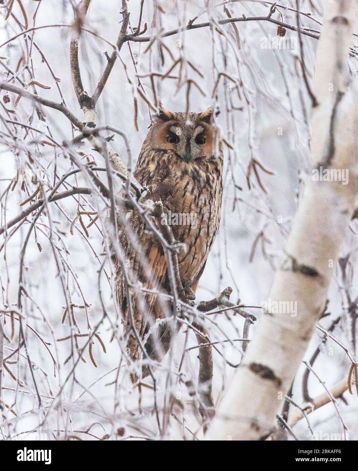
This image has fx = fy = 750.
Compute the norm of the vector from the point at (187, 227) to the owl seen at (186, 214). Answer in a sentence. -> The distance separating the point at (187, 227) and the owl seen at (186, 214) is roughly 1.5 cm.
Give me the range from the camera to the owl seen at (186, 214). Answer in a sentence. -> Seen from the camera, the owl seen at (186, 214) lies at a depth of 92.3 cm.
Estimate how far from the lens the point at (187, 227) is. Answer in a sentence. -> The estimated depth of the point at (187, 227) from the camera is 92.7 cm.
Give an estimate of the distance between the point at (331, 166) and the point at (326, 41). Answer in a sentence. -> The point at (331, 166) and the point at (326, 41) are 9.9 cm apart.
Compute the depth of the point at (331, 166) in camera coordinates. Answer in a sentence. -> Seen from the camera, the point at (331, 166) lies at a depth of 56.2 cm.
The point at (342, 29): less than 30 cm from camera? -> no
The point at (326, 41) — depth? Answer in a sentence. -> Along the camera's viewing axis, the point at (326, 41) is 57.8 cm out.
